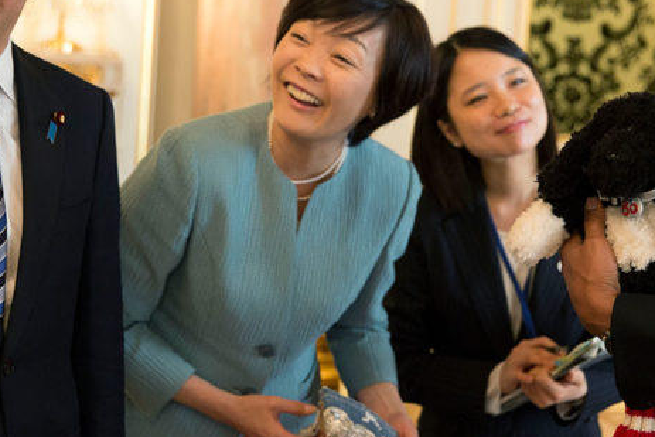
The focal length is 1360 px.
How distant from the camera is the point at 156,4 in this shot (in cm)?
525

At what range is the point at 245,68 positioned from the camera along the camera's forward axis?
4.88m

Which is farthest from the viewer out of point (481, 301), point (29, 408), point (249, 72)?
point (249, 72)

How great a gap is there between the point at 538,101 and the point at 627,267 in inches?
36.9

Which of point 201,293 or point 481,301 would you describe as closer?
point 201,293

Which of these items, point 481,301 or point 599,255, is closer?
point 599,255

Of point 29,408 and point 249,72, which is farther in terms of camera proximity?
point 249,72

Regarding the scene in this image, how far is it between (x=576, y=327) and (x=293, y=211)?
838 mm

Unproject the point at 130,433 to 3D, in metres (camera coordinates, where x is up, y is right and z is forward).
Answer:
(-0.33, -0.30, 2.12)

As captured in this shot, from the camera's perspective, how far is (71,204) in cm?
181

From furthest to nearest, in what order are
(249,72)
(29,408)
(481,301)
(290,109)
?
(249,72) → (481,301) → (290,109) → (29,408)

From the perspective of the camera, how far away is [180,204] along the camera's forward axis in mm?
2046

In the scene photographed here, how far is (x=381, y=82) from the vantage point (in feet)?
6.99

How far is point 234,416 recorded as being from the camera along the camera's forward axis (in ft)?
6.71

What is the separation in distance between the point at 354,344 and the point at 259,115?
0.43 meters

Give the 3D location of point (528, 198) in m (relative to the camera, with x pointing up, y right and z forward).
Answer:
(0.04, 0.42, 2.81)

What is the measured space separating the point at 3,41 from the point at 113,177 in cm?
25

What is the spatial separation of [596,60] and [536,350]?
3.47 m

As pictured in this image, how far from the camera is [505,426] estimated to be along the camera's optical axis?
2640 mm

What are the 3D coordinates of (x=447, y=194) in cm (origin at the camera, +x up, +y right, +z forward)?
(5, 24, 276)

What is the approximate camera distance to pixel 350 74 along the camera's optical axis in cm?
207

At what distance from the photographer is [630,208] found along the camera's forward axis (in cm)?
186

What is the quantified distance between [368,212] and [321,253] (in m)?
0.11
